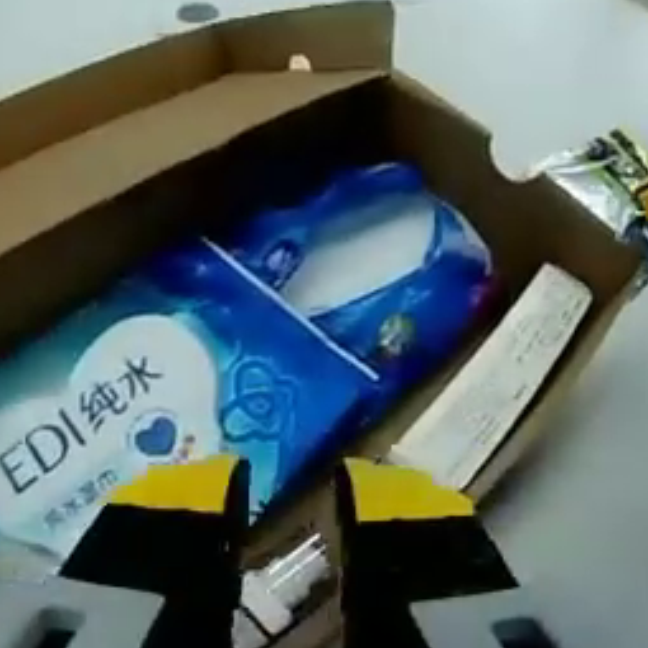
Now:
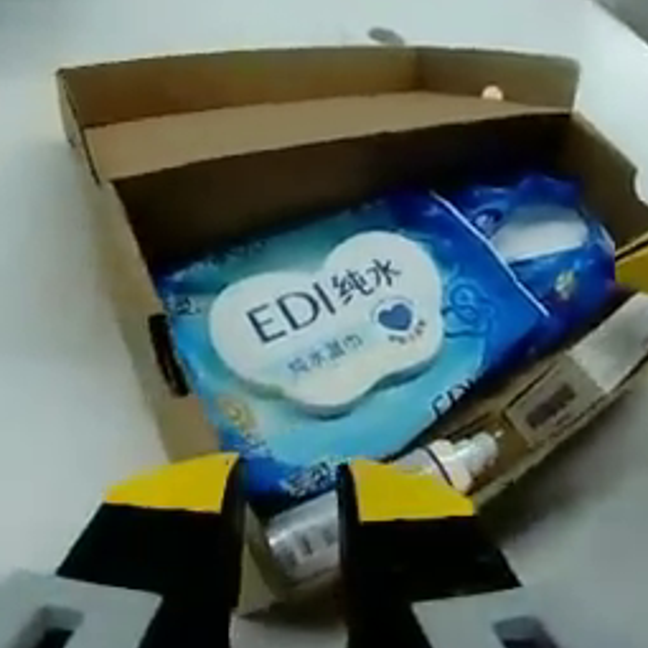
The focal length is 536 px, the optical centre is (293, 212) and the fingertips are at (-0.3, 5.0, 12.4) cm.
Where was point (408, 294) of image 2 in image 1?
[170, 403]
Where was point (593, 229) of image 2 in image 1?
[444, 225]
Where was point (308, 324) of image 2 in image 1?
[58, 463]
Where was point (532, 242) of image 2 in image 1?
[351, 271]
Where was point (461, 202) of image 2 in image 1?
[246, 242]
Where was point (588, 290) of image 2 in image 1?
[435, 327]
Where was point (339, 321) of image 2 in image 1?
[90, 455]
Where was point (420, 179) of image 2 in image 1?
[190, 224]
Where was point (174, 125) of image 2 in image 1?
out of view
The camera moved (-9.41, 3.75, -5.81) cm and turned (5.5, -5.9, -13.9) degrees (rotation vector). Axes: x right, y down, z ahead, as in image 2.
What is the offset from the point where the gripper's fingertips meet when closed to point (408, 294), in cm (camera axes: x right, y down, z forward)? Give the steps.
Same point in image 1: (170, 403)
Lens distortion: significant, but it mostly cancels in the depth
With the camera's turn undone = (170, 403) rotated by (-5.5, 5.9, 13.9) degrees = (174, 428)
Shift in x = 174 − 408 = -234 px
Pixels from centre = 174 − 293 = -119 px
Depth = (focal length × move right − pixels from centre × move ahead) / shift = (536 × (-9.41) − (-119) × (-5.81)) / (-234) = (-5043.76 − 691.39) / (-234) = -5735.15 / (-234) = 24.5 cm
Right of the camera ≈ 5.4 cm
Down from the camera ≈ 3.9 cm
Offset = (right, down, depth) − fingertips = (5.4, 3.9, 24.5) − (-0.3, 5.0, 12.4) = (5.7, -1.1, 12.1) cm
Between the fingers? no
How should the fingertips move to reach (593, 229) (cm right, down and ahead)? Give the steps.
Same point in image 1: (444, 225)
Lens distortion: too large to triangulate
Depth ≈ 28.8 cm
Right of the camera ≈ 18.1 cm
Down from the camera ≈ 1.0 cm
Offset = (right, down, depth) − fingertips = (18.1, 1.0, 28.8) − (-0.3, 5.0, 12.4) = (18.4, -4.0, 16.4) cm
Between the fingers? no
